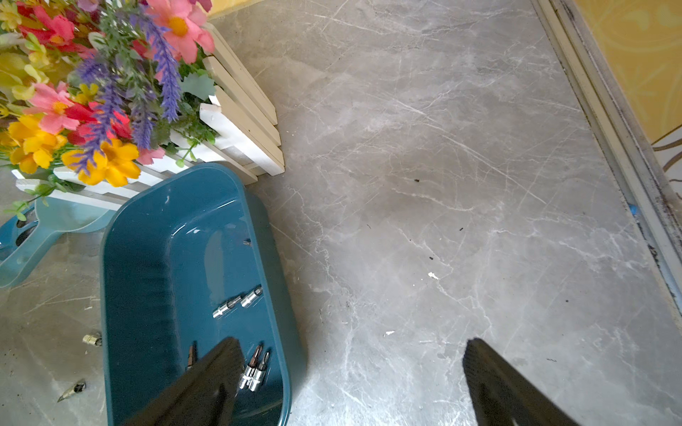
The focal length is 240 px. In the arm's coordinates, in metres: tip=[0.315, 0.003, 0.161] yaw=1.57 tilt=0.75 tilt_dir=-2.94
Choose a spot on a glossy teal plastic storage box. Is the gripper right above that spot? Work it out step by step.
Glossy teal plastic storage box: pixel (178, 259)
Going straight down, the gripper lands at: (379, 310)
Offset right in the picture: about -0.246 m
Offset up in the picture: about 0.050 m
Picture right, in the arm's axes = (cos(yaw), sin(yaw)) = (cos(1.57), sin(1.57)) = (0.001, 1.000)
Picture up, in the arm's axes = (-sin(yaw), cos(yaw)) = (-1.000, 0.001)
Move = offset right * picture right + offset up * picture up = -0.246 * (0.001, 1.000) + 0.050 * (-1.000, 0.001) = (-0.050, -0.246) m
Target = tip + move = (0.315, 0.003) + (-0.050, -0.246) = (0.265, -0.243) m
Distance to move = sqrt((-0.050)^2 + (-0.246)^2) = 0.251 m
Lined up (within 0.02 m)? 0.251 >= 0.02, so no
